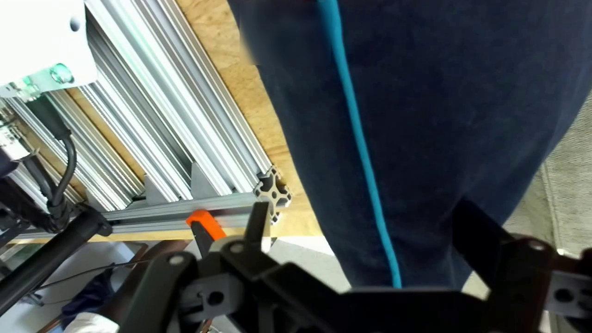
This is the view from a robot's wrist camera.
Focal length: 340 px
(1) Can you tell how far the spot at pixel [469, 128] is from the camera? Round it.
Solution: 13 centimetres
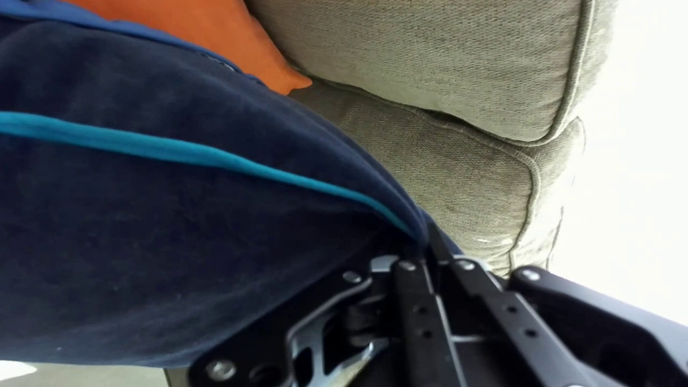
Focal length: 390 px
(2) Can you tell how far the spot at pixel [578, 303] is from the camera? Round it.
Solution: 11 centimetres
